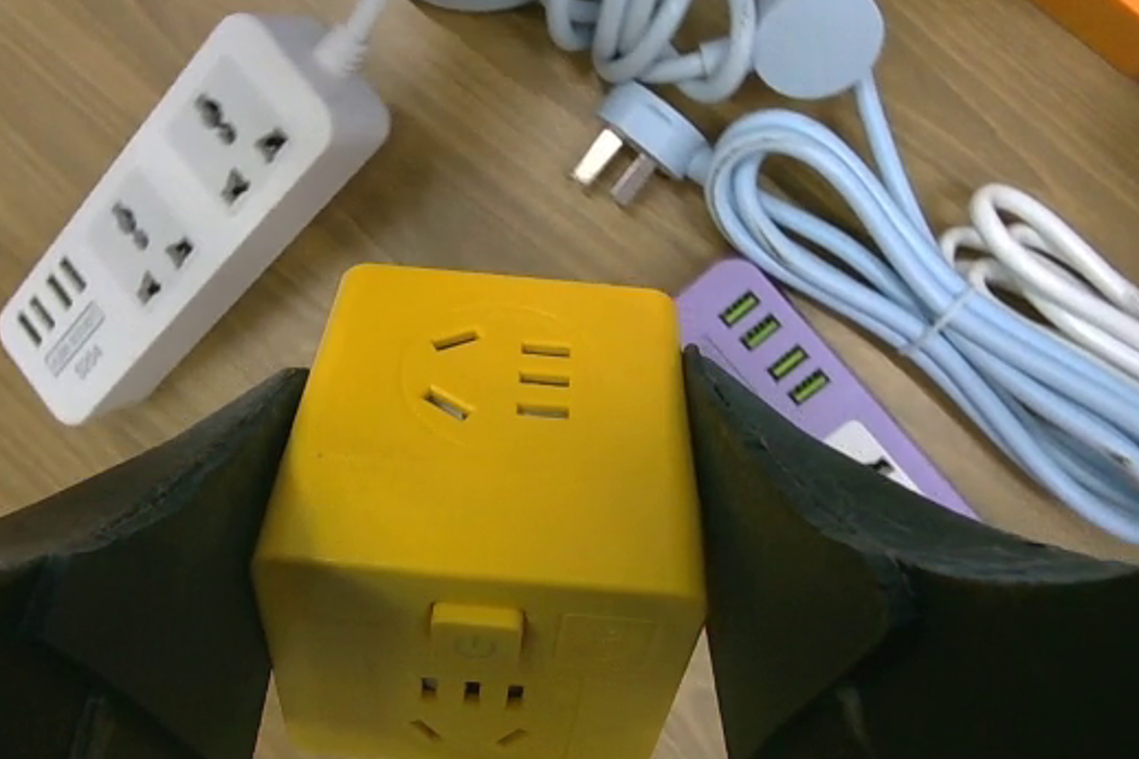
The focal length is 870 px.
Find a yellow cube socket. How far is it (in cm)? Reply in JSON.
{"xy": [480, 559], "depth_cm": 11.0}
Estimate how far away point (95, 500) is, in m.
0.091
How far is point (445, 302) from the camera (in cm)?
14.3
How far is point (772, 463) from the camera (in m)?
0.097
